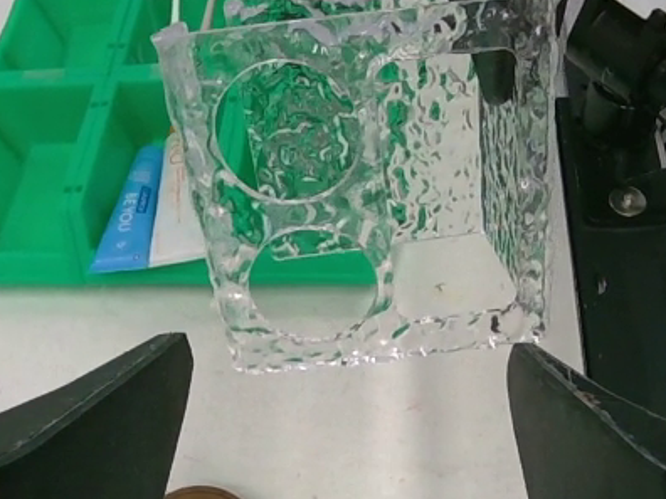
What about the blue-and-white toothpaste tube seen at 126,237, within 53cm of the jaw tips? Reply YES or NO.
YES
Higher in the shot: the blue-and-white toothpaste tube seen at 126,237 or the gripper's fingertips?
the blue-and-white toothpaste tube seen at 126,237
